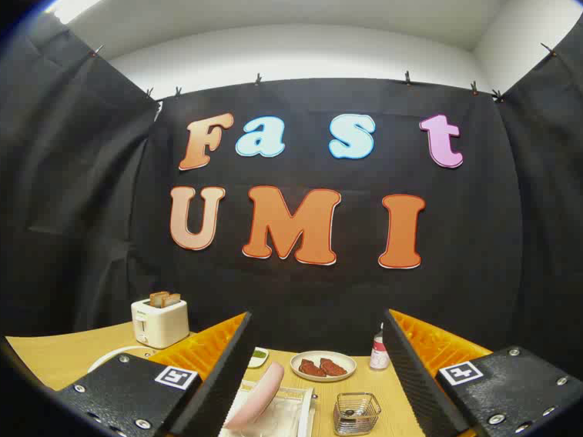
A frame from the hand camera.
[INFO] measured depth of the shallow dish at pixel (x=323, y=366): 59.0cm.
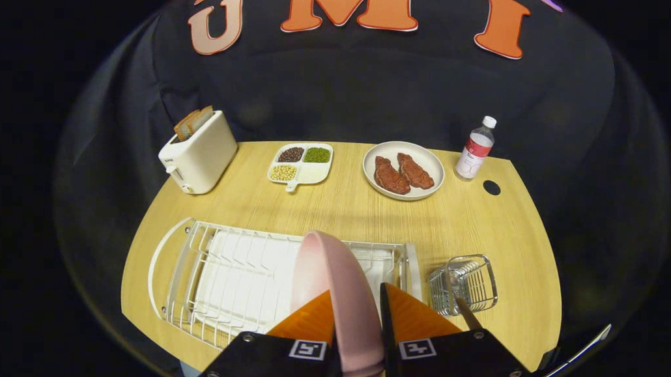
[INFO] measured depth of the spot at pixel (x=378, y=181): 43.8cm.
